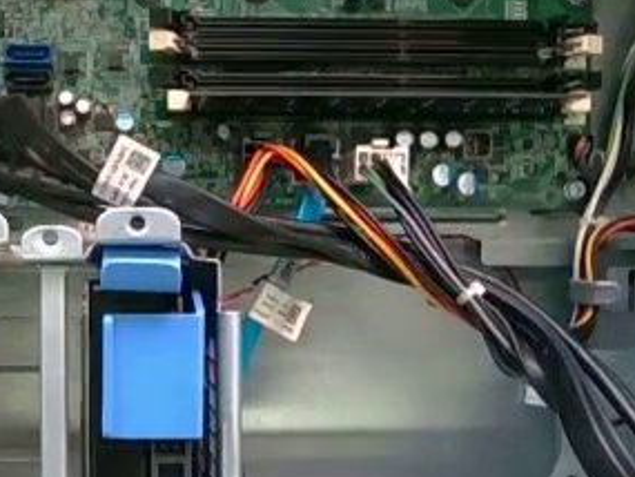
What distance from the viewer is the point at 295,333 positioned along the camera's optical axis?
0.281 m

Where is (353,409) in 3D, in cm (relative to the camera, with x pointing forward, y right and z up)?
(34.7, 1.3, -6.7)

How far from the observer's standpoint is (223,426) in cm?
19.1

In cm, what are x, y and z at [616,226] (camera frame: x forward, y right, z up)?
(32.8, 10.2, 0.3)

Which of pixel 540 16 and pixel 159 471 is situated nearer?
pixel 159 471

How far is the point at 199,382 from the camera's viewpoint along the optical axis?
0.595 ft

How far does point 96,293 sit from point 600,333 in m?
0.198

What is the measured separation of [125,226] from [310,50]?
16.4 cm

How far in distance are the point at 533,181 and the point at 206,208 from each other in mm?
146

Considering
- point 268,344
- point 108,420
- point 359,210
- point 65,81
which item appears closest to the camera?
point 108,420

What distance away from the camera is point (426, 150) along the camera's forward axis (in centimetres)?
33.6

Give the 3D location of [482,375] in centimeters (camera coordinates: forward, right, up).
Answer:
(35.8, 6.4, -5.5)

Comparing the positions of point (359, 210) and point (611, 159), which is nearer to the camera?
point (359, 210)

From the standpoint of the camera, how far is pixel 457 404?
14.02 inches

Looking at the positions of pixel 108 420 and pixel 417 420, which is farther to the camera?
pixel 417 420

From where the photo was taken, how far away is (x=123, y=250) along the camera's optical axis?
0.593ft

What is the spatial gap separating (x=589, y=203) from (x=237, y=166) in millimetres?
129

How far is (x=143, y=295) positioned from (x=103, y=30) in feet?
0.542

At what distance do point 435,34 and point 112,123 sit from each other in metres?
0.120

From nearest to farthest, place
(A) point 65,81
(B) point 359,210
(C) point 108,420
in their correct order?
(C) point 108,420 < (B) point 359,210 < (A) point 65,81

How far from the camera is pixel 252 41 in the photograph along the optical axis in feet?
1.050

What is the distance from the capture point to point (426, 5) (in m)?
0.341

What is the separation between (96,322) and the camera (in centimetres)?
18.0
